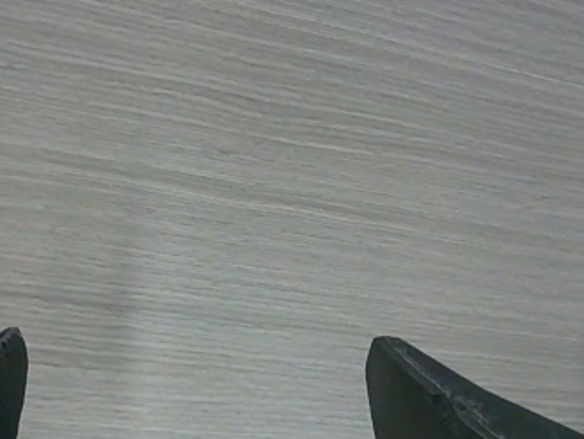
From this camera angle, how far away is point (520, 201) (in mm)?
424

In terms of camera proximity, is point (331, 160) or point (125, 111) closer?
point (125, 111)

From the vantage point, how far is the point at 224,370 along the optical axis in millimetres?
346

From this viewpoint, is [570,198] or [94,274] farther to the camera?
[570,198]

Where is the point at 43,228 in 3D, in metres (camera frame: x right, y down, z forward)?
(-0.117, 0.004, 0.319)

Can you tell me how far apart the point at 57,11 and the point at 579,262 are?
32.9cm

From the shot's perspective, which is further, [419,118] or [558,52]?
[558,52]

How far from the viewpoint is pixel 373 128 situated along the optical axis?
39.2 cm

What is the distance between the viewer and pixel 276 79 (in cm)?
37.3

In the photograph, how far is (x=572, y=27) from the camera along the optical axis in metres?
0.45

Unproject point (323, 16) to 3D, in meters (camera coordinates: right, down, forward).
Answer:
(0.016, -0.109, 0.388)

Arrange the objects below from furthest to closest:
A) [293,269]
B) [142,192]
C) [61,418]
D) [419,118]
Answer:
[419,118]
[293,269]
[142,192]
[61,418]

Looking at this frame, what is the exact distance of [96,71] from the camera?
1.105 feet

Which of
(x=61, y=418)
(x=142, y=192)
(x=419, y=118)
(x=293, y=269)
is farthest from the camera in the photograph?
(x=419, y=118)

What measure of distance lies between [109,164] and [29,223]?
0.05 meters

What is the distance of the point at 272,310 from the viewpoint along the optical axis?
0.36 metres

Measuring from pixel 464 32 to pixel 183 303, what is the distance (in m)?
0.23

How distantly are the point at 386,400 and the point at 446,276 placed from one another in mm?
273

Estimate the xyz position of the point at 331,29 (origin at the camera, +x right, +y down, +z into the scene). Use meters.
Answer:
(0.020, -0.103, 0.389)

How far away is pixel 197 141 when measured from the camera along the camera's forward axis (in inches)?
13.89

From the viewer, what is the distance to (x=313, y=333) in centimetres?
36.6

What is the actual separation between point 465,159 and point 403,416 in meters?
0.31

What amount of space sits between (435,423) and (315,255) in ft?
0.87
